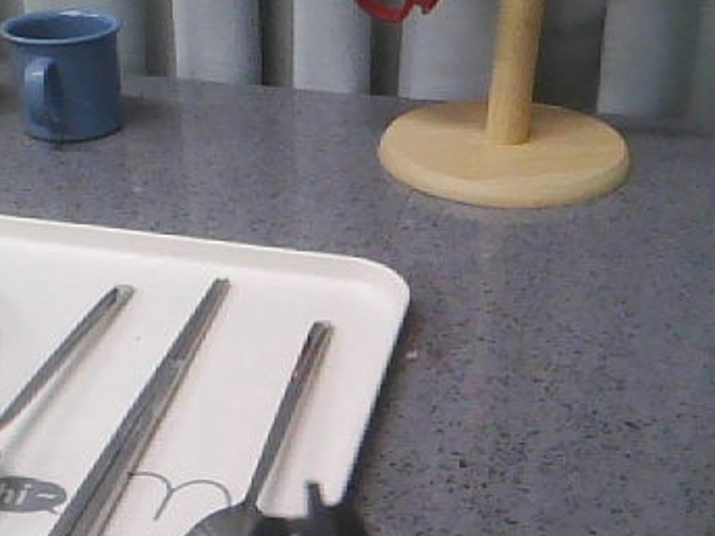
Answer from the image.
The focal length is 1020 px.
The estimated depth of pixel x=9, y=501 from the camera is 0.346 meters.
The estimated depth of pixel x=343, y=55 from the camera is 0.738 meters.
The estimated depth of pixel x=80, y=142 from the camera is 0.640 meters.
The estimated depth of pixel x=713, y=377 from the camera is 0.431 meters.
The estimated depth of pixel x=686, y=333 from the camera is 0.460 meters.
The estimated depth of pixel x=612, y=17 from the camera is 0.686 meters.
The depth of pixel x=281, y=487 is 0.360 meters.
